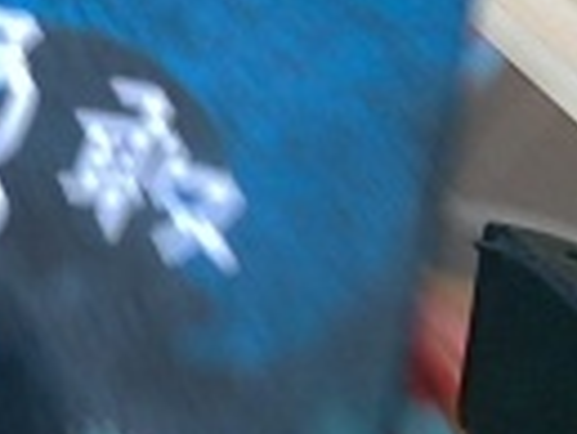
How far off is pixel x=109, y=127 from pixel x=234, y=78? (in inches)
0.7 in
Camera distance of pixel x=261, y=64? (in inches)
5.0 in
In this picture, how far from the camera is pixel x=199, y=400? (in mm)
105 mm
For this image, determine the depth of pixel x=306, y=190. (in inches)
4.6 in
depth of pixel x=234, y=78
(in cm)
12.5 cm
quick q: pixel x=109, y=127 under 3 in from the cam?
No
